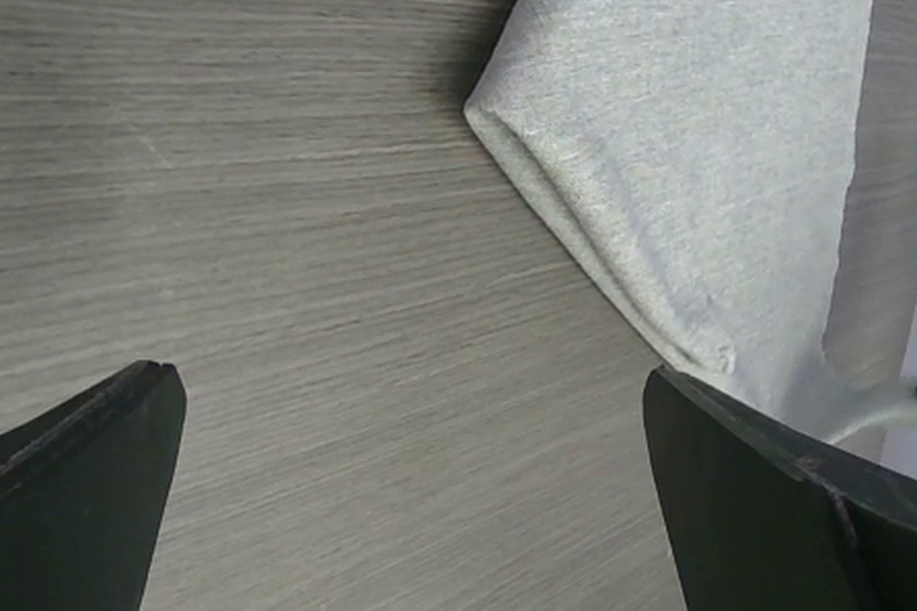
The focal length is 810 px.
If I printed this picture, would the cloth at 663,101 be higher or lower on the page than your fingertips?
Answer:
Higher
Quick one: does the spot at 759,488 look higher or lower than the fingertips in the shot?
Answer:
Lower
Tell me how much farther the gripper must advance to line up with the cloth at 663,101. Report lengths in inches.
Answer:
7.6 inches
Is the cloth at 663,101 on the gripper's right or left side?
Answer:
Right
